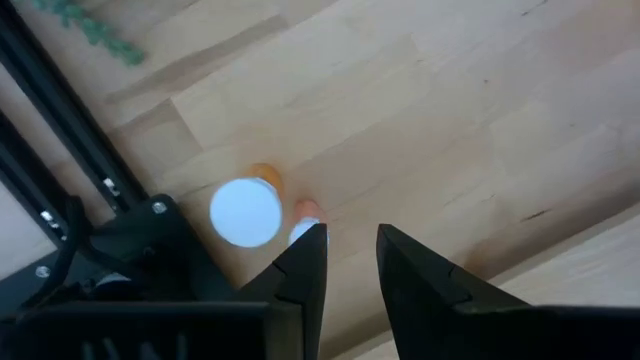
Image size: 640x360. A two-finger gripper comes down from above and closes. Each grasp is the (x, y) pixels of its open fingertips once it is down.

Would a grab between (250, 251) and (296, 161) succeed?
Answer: Yes

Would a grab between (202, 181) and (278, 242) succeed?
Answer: Yes

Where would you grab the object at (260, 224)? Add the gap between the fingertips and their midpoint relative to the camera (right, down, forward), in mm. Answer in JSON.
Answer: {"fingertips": [[209, 179], [295, 220]], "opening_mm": 68, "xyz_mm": [-50, 13, 233]}

